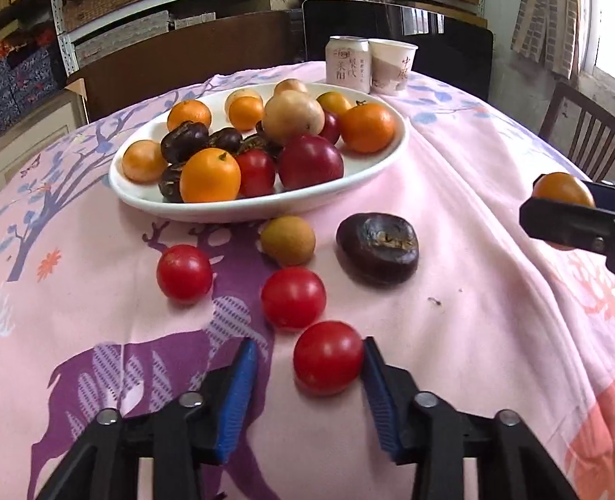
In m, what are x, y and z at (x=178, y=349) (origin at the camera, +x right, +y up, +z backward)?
(-0.064, -0.048, -0.126)

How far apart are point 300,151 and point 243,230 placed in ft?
0.19

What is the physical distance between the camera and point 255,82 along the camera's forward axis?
1.412 feet

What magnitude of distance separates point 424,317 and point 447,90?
0.44 meters

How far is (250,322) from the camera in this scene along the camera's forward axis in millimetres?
136

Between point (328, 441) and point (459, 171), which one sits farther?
point (459, 171)

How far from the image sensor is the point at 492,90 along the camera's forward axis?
1.16 meters

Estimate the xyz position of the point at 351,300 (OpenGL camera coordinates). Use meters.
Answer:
(0.022, -0.026, -0.143)

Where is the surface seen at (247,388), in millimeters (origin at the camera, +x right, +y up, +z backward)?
(-23, -51, -97)

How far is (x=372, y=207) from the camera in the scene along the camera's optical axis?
0.631 feet

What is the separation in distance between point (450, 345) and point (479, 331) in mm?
20

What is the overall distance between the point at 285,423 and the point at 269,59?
117.7cm

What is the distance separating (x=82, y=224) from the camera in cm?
19.6

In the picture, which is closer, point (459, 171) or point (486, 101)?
point (459, 171)

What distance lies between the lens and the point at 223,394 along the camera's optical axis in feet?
0.26

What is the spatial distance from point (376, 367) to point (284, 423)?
0.05m

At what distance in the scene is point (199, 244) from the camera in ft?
0.54

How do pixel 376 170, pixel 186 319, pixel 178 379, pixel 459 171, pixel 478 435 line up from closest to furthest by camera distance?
pixel 478 435, pixel 178 379, pixel 186 319, pixel 376 170, pixel 459 171

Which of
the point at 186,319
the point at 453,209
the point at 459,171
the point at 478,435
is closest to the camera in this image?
the point at 478,435

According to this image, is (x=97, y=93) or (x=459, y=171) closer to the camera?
(x=459, y=171)

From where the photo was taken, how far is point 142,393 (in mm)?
110

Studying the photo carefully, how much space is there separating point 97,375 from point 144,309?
48mm

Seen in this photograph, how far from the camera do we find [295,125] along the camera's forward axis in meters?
0.17
